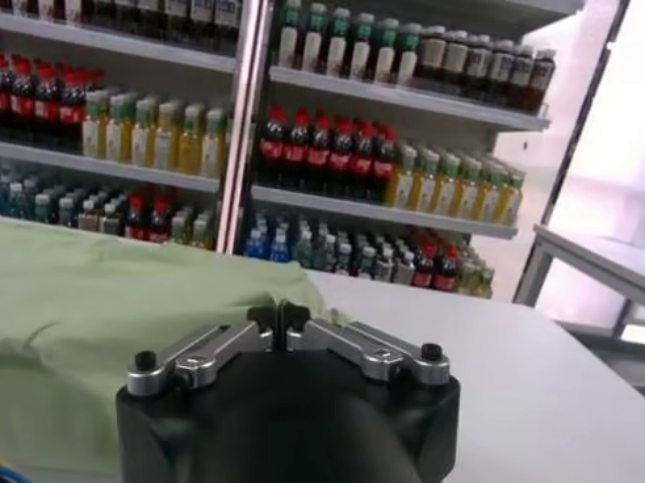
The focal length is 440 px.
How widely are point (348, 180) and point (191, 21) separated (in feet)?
2.220

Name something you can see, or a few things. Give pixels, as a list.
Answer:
- shirt (22, 302)

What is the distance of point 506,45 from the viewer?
139.6 centimetres

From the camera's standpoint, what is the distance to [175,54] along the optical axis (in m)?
1.245

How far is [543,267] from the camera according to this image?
1338 millimetres

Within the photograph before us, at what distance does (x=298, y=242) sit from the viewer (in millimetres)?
1432

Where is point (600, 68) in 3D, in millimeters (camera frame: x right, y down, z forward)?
(775, -482, 1276)

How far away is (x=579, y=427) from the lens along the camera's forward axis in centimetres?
38.5

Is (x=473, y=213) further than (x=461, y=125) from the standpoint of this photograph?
No

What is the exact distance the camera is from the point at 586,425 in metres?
0.389

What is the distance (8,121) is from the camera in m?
1.258

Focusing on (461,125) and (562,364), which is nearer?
(562,364)

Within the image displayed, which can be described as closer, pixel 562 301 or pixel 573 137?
pixel 573 137

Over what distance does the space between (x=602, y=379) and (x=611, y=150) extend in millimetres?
1980

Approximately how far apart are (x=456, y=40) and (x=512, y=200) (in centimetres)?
53.9

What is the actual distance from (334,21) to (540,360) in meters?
1.167

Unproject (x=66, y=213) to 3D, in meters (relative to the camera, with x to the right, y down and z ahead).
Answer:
(-0.825, -0.091, 1.340)

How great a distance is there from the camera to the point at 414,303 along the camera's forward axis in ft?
1.820
